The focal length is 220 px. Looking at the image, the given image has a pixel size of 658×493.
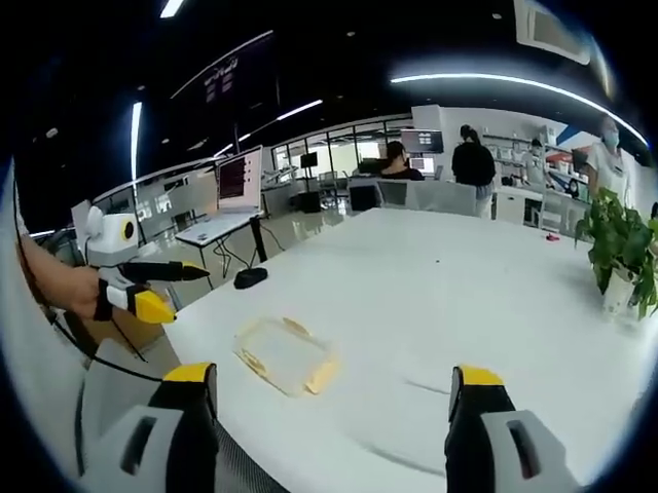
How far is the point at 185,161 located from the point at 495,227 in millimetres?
6749

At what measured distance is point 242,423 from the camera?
0.21 metres

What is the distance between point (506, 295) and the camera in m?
0.36

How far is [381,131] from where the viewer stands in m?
4.97

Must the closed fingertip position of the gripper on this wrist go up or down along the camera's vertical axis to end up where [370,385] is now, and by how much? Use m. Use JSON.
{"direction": "down", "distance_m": 0.110}

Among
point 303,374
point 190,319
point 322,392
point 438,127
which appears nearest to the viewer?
point 322,392

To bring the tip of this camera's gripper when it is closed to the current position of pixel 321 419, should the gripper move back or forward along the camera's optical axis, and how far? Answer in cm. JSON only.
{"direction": "forward", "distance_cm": 8.9}

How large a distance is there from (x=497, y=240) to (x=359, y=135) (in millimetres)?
5827

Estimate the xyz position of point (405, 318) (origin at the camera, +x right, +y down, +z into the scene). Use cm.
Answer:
(13.7, 10.2, 36.9)

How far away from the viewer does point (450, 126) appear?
3649 mm

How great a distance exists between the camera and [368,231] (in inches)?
33.10

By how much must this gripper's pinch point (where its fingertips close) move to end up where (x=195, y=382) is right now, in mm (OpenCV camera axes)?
(-75, 1, -51)

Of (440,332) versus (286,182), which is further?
(286,182)

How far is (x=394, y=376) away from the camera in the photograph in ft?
0.86

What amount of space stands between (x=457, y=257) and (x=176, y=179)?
633.7cm

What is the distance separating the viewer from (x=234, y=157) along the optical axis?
73.4cm

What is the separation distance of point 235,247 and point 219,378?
3455 mm

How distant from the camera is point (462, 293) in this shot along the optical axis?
40.3 cm

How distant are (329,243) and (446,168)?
442.3cm

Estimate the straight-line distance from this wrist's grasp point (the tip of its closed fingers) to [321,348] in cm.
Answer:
22.2

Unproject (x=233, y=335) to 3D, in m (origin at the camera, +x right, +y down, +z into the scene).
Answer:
(-0.189, 0.142, 0.380)

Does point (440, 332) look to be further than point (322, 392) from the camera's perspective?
Yes

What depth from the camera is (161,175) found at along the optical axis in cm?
411.4

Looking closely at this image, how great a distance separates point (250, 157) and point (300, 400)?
755 millimetres

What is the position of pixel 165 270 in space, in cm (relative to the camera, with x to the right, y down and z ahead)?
(-23.8, 1.1, 24.7)

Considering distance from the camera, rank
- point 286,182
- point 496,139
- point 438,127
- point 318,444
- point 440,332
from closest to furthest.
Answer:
1. point 318,444
2. point 440,332
3. point 496,139
4. point 438,127
5. point 286,182

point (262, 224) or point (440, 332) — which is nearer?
point (440, 332)
